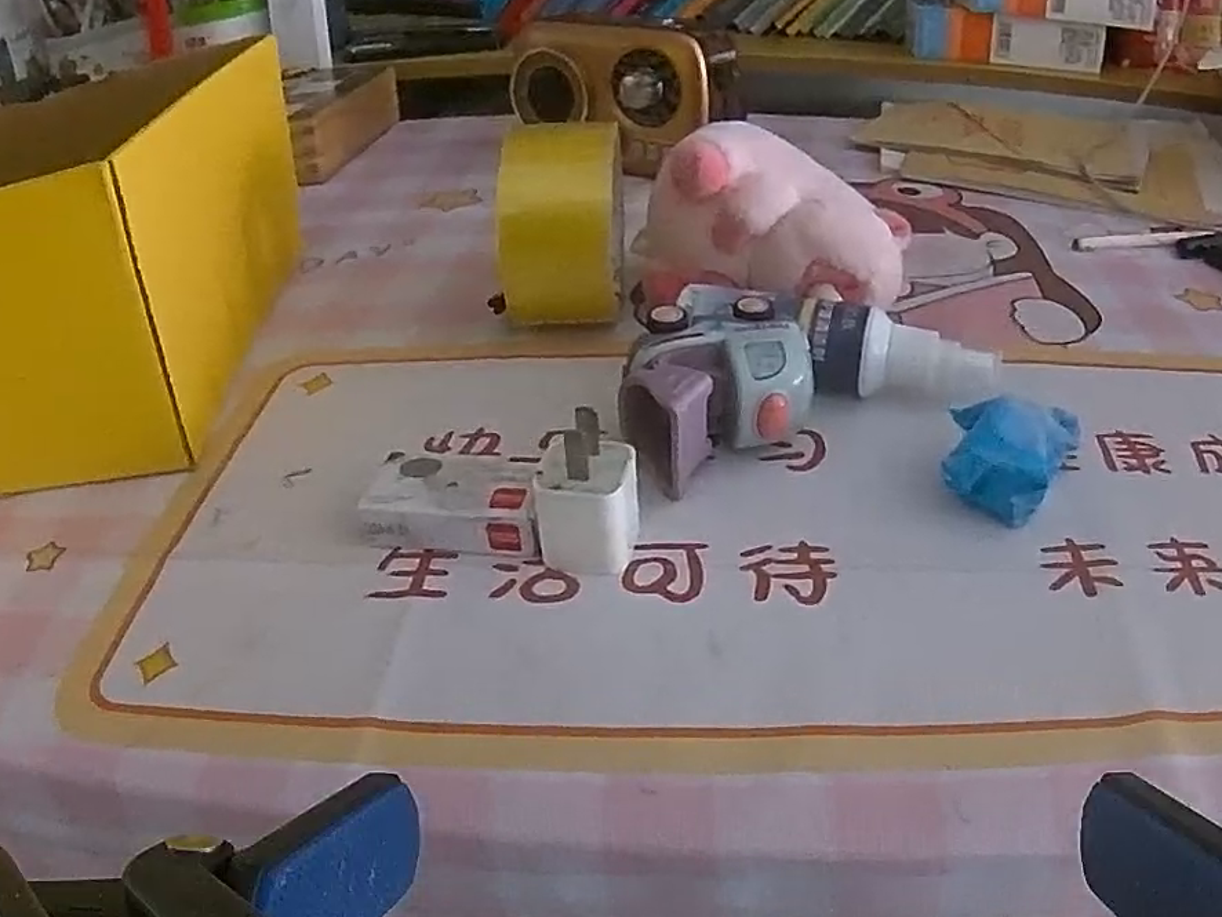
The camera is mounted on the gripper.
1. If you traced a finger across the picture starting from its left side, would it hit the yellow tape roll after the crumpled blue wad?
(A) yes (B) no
(B)
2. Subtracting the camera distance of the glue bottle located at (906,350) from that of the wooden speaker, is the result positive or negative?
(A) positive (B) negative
(A)
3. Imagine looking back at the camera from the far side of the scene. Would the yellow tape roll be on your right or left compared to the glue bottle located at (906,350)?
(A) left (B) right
(B)
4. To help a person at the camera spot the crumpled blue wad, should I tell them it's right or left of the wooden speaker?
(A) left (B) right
(B)
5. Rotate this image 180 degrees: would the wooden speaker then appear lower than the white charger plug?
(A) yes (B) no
(A)
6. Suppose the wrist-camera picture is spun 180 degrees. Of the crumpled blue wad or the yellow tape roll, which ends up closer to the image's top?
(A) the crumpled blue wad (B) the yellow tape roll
(A)
